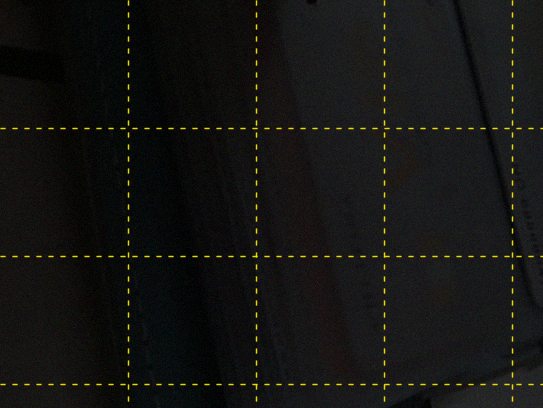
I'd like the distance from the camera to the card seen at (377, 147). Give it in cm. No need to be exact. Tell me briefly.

It's 11 centimetres away.

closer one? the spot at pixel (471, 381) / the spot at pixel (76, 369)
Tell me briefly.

Going with the spot at pixel (76, 369).

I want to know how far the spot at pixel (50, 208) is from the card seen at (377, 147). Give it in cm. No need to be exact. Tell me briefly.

My estimate is 5 centimetres.

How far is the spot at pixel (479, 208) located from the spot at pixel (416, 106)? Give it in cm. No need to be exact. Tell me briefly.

Estimated: 2 centimetres.

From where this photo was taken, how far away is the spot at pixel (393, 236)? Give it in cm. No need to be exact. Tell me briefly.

Maybe 11 centimetres.

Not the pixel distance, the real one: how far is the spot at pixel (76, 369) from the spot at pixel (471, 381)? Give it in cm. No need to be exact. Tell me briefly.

They're about 8 centimetres apart.

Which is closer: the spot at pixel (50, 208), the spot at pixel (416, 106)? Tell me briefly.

The spot at pixel (50, 208) is closest.

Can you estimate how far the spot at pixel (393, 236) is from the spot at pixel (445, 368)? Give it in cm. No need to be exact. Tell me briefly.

That's roughly 2 centimetres.

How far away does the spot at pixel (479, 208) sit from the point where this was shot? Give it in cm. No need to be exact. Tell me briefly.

Somewhere near 13 centimetres.

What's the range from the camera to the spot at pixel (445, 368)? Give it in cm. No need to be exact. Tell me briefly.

Maybe 11 centimetres.

